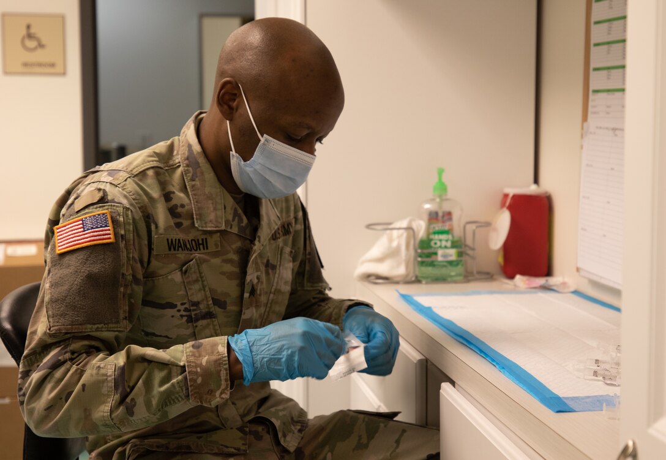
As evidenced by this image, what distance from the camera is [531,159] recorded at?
72.9 inches

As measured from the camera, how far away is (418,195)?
1820 millimetres

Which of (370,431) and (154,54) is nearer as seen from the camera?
(370,431)

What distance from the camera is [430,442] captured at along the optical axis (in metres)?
1.21

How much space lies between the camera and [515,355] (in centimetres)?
106

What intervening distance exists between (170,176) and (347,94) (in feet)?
2.35

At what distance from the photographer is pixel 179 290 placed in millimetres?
1138

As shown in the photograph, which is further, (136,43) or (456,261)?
(136,43)

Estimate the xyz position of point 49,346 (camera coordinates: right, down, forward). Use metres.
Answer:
(-0.43, 0.18, 1.00)

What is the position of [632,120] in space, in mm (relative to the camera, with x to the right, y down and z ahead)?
(269, -98, 587)

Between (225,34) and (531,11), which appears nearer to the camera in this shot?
(531,11)

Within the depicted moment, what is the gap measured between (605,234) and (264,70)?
2.87 feet

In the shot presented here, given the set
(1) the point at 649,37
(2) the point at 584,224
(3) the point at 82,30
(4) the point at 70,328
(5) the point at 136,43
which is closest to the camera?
(1) the point at 649,37

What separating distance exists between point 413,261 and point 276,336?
0.78 m

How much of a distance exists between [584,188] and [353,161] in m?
0.59

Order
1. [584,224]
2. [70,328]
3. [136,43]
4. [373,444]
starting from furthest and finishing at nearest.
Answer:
[136,43], [584,224], [373,444], [70,328]

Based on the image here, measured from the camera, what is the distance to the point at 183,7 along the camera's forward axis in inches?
196

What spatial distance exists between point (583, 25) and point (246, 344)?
1164mm

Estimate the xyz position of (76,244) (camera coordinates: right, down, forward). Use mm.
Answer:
(-389, 21, 993)

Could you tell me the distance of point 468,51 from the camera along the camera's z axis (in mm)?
1805

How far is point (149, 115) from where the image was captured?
16.4 ft

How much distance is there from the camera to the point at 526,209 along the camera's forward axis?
176 centimetres

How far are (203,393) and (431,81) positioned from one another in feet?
3.73
